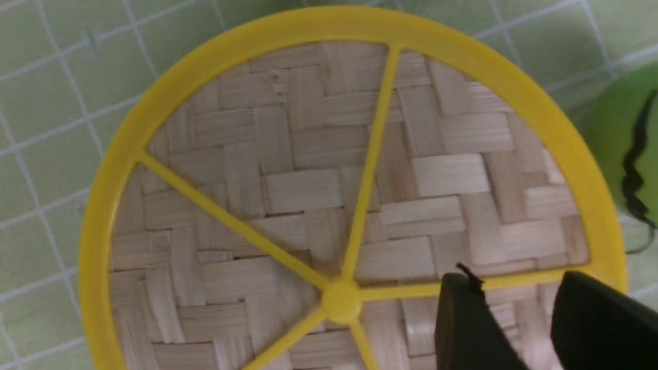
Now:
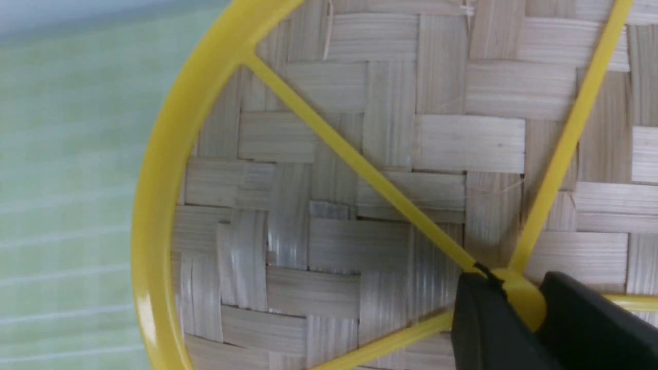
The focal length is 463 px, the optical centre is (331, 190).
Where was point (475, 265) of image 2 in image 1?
moved
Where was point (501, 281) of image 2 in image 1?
on the gripper
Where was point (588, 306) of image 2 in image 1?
on the gripper
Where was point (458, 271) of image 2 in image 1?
moved
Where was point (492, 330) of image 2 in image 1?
on the gripper
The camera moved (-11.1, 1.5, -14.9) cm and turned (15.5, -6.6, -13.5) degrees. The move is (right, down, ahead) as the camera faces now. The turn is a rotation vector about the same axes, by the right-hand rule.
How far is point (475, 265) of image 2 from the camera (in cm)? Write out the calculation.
In image 1: it moved, so can't triangulate
Depth by eye ~ 12.2 cm
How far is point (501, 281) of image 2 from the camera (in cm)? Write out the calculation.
In image 1: it moves with the camera, so can't triangulate
Depth by eye ~ 11.0 cm
